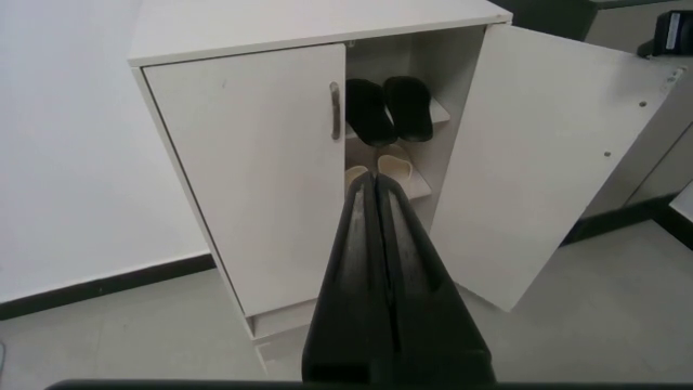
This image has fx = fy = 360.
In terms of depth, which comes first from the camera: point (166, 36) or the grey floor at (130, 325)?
point (166, 36)
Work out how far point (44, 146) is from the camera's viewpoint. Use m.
0.781 metres
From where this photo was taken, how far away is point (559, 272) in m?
1.244 metres
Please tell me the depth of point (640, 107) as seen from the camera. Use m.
0.537 metres
